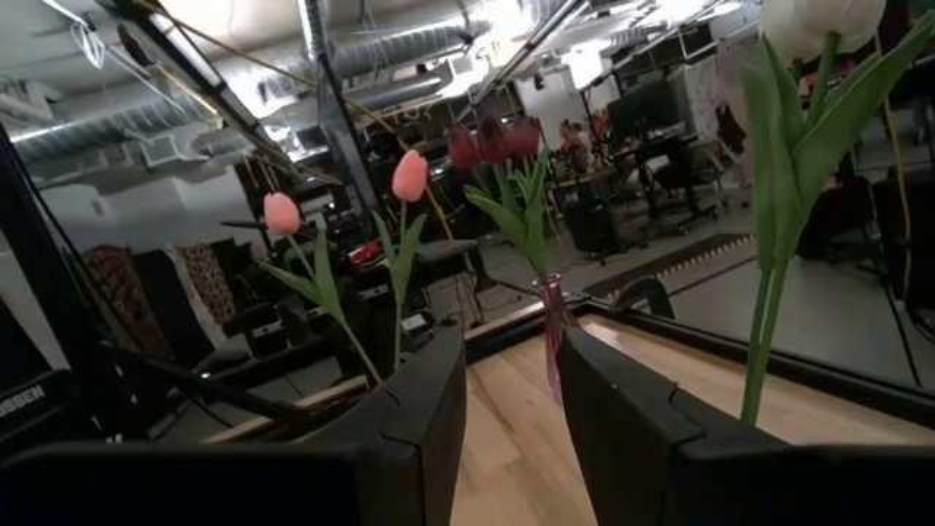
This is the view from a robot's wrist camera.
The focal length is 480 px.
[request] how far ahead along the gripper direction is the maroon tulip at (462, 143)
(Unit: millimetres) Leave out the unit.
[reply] 408
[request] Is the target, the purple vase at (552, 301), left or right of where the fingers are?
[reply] right
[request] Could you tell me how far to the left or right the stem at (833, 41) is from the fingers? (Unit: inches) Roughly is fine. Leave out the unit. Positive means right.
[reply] 6
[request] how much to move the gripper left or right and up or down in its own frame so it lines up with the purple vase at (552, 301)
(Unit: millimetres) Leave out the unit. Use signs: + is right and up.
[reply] (78, -167)
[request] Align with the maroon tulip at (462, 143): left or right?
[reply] left
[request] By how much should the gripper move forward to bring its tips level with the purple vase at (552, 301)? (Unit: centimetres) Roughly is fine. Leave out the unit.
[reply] 38
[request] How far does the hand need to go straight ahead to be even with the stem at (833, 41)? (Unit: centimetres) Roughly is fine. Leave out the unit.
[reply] 14
